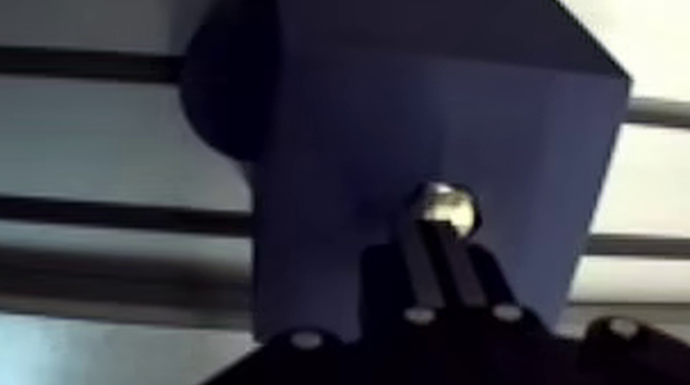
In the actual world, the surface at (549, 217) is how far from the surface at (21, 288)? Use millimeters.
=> 169 mm
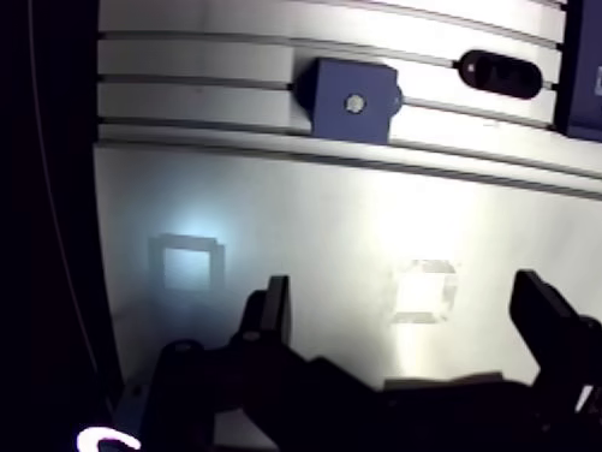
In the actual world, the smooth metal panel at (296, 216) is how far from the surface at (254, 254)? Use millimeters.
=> 70 mm
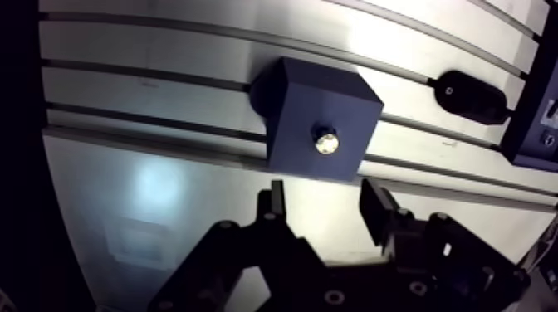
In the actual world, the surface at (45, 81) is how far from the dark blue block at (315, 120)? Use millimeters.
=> 282 mm
